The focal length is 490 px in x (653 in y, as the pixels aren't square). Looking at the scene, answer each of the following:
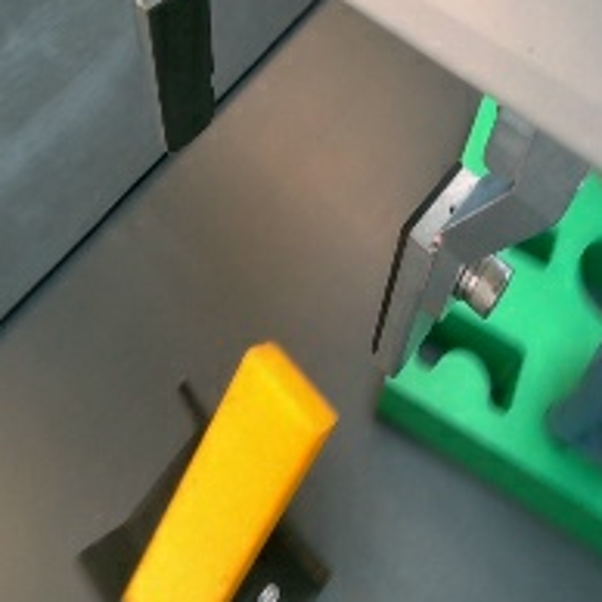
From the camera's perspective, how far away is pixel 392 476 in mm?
347

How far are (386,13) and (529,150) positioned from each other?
0.114 feet

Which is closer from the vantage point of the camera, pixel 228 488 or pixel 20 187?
pixel 228 488

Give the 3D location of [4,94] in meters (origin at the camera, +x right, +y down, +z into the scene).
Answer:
(-0.234, -0.123, 0.364)

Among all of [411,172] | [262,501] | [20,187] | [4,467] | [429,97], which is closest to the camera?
[262,501]

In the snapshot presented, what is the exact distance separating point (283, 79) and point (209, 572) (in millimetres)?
346

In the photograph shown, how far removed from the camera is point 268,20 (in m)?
0.474

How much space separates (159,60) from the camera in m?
0.141

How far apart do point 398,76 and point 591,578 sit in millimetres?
343

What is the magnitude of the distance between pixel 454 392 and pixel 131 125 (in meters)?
0.309

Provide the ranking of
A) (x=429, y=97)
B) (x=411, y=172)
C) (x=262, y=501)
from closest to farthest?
(x=262, y=501) → (x=411, y=172) → (x=429, y=97)

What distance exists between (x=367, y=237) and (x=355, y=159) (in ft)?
0.200

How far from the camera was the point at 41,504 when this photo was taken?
0.335m

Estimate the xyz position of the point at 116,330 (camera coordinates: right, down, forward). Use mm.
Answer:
(-150, 18, 381)

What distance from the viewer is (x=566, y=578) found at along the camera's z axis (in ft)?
1.071

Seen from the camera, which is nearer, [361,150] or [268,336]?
[268,336]

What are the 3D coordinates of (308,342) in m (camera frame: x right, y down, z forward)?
(0.005, 0.025, 0.380)

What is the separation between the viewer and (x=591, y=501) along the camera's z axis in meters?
0.295

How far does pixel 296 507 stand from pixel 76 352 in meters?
0.197

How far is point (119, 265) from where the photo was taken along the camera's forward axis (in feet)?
1.315

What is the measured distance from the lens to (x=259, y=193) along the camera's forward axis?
1.399 feet

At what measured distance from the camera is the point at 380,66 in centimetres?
47.5

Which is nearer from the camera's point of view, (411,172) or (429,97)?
(411,172)
